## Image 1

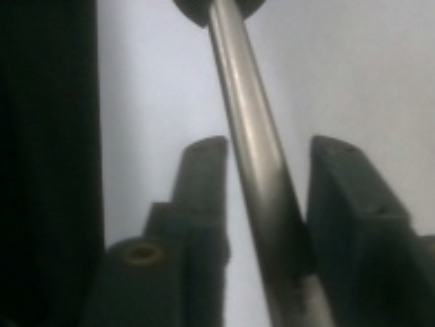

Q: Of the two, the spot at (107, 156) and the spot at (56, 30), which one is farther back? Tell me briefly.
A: It's the spot at (56, 30).
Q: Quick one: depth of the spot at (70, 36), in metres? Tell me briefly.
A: The camera is 0.189 m from the spot at (70, 36).
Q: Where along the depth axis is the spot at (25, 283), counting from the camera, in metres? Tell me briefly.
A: Looks like 0.168 m.
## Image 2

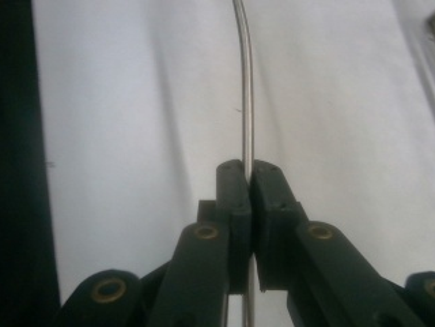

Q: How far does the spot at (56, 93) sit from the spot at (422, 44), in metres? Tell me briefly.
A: Roughly 0.244 m.
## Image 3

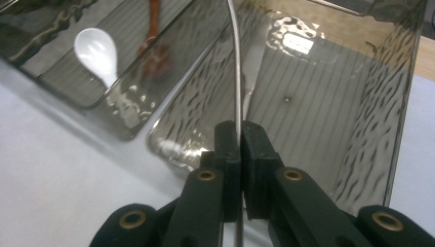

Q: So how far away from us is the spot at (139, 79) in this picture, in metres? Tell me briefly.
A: It's 0.192 m away.
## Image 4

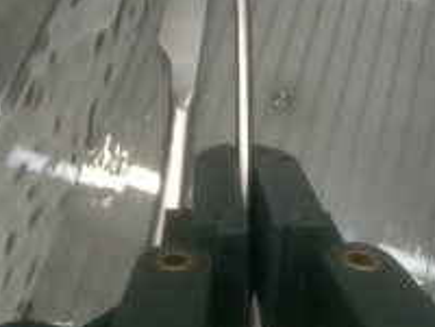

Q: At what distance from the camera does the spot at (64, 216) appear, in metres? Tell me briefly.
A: I'd estimate 0.199 m.
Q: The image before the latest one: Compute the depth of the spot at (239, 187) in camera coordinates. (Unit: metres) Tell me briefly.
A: I'd say 0.077 m.
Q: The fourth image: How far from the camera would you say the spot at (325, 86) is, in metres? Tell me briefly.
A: Maybe 0.216 m.
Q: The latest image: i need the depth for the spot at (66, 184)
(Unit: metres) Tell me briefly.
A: Somewhere near 0.193 m.
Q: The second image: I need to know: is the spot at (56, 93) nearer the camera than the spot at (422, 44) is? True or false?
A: True.
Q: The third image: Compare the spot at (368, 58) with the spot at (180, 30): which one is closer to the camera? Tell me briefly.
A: It's the spot at (180, 30).
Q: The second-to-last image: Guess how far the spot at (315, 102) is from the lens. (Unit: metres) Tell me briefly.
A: About 0.249 m from the camera.
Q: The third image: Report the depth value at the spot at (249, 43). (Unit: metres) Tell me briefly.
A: 0.278 m or so.
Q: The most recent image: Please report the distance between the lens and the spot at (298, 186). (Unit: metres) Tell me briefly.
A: 0.085 m or so.
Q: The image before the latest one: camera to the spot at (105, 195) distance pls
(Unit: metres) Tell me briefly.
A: Roughly 0.212 m.
